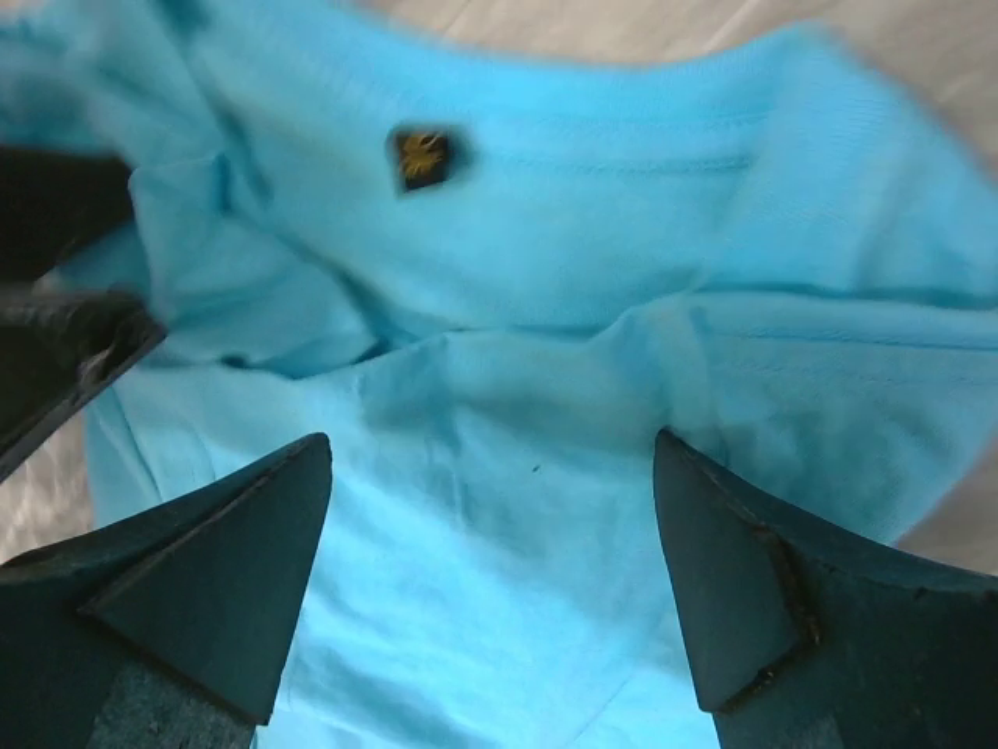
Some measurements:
Relative to the end effector, the t-shirt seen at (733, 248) falls on the right.
Only counting the approach direction, the t-shirt is forward of the fingertip plane by 21 mm.
